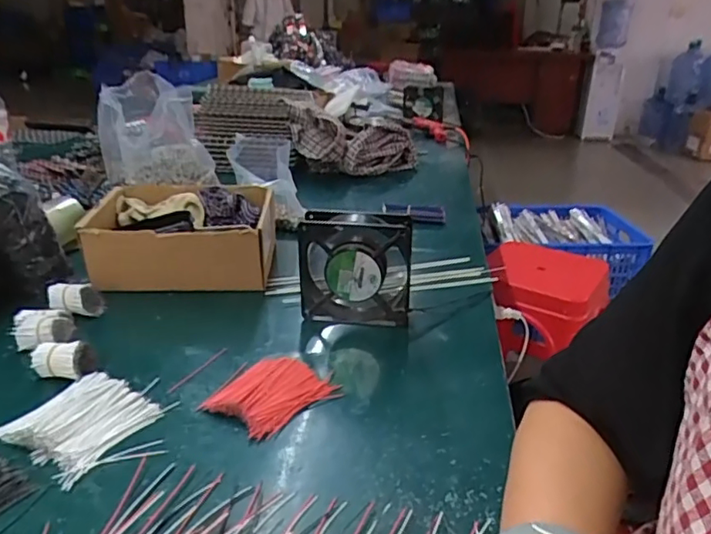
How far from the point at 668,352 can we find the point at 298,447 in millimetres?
285

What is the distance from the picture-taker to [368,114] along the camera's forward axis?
1969mm

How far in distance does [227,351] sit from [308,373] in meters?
0.098

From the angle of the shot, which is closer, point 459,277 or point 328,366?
point 328,366

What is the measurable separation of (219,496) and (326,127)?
0.951m

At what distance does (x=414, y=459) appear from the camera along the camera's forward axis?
1.498 ft

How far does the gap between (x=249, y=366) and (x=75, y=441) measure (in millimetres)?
166

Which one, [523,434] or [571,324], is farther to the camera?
[571,324]

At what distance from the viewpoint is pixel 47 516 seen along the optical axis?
39.7cm

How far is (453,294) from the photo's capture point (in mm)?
713

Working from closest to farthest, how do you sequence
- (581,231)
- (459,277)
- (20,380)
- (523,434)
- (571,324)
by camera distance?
(523,434) → (20,380) → (459,277) → (571,324) → (581,231)

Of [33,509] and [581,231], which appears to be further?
[581,231]

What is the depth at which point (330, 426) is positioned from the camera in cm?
48.8

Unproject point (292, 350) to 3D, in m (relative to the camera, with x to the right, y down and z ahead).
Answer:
(-0.066, 0.088, 0.604)

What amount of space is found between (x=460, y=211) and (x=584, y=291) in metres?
0.524

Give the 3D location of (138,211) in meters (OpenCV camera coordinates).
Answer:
(-0.293, -0.075, 0.777)

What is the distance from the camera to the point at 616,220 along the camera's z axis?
2.174 metres

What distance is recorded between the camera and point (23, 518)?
396 mm

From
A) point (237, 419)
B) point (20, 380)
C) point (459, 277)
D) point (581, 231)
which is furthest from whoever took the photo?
point (581, 231)

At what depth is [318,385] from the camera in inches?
21.10

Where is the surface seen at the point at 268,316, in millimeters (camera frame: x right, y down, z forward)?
(-99, 56, 659)

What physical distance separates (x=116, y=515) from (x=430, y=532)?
215 mm

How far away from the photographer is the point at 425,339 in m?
0.616
